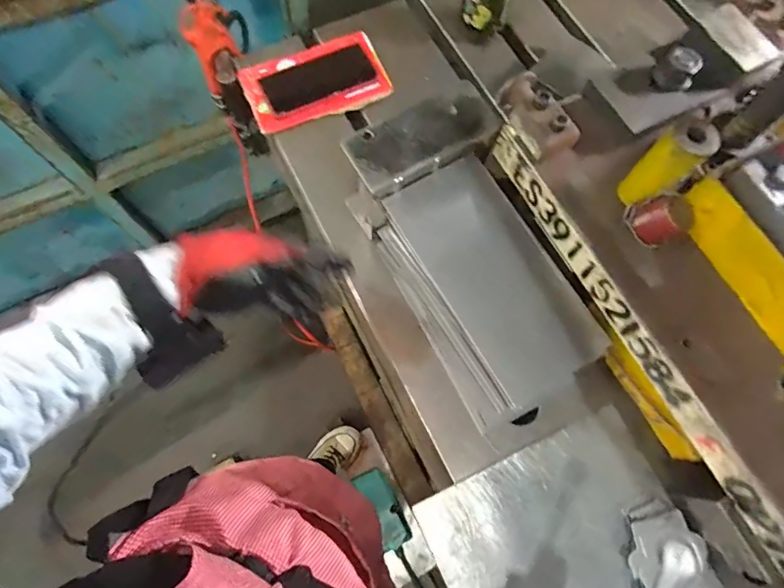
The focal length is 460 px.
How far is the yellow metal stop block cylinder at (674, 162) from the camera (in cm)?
42.5
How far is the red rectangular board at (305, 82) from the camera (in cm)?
65.3
